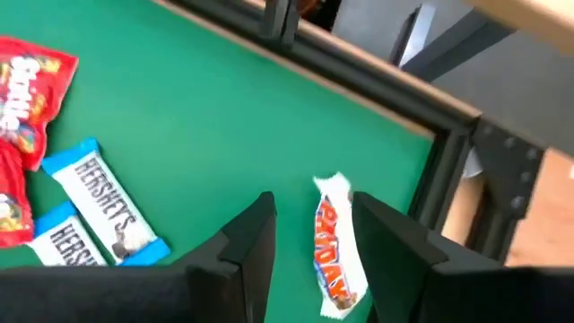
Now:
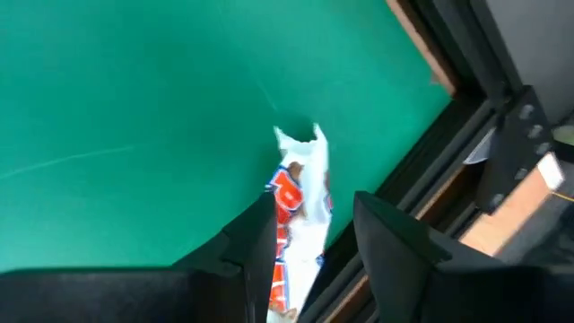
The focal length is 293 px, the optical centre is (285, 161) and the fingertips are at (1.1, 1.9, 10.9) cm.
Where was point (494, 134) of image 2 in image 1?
[475, 151]
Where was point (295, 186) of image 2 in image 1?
[332, 206]
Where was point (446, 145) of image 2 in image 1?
[439, 167]
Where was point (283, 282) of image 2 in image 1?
[342, 275]
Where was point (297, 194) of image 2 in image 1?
[334, 211]
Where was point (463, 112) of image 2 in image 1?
[441, 143]
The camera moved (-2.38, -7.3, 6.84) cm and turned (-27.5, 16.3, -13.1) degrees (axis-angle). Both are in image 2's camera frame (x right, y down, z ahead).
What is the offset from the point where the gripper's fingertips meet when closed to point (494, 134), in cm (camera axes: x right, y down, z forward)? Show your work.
In image 1: (475, 151)
Lens distortion: small
With the camera's turn undone = (475, 151) rotated by (27.5, -16.3, 13.1) degrees = (398, 44)
Parallax in x = 398 - 494 = -96 px
Pixels from centre = 398 - 285 = 113 px
Depth = (focal length × move right - pixels from centre × move ahead) / parallax = (293 × (-2.38) - 113 × 6.84) / (-96) = (-697.34 - 772.92) / (-96) = -1470.26 / (-96) = 15.3 cm
Right of the camera ≈ 11.1 cm
Down from the camera ≈ -1.4 cm
Offset = (right, down, depth) - fingertips = (11.1, -1.4, 15.3) - (1.1, 1.9, 10.9) = (10.0, -3.3, 4.4) cm
Between the fingers? no
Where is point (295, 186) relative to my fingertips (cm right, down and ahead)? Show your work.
In image 1: (332, 206)
Lens distortion: small
With the camera's turn undone = (332, 206) rotated by (27.5, -16.3, 13.1) degrees = (252, 62)
Parallax in y = 62 - 186 = -124 px
Pixels from centre = 62 - 161 = -99 px
Depth = (focal length × move down - pixels from centre × move ahead) / parallax = (293 × (-7.3) - (-99) × 6.84) / (-124) = (-2138.9 - (-677.16)) / (-124) = -1461.74 / (-124) = 11.8 cm
Right of the camera = (x - centre x) × depth / focal length = (295 - 285) × 11.8 / 293 = 0.4 cm
Down from the camera = (y - centre y) × depth / focal length = (186 - 161) × 11.8 / 293 = 1.0 cm
Offset = (right, down, depth) - fingertips = (0.4, 1.0, 11.8) - (1.1, 1.9, 10.9) = (-0.7, -0.9, 0.9) cm
Between the fingers? maybe
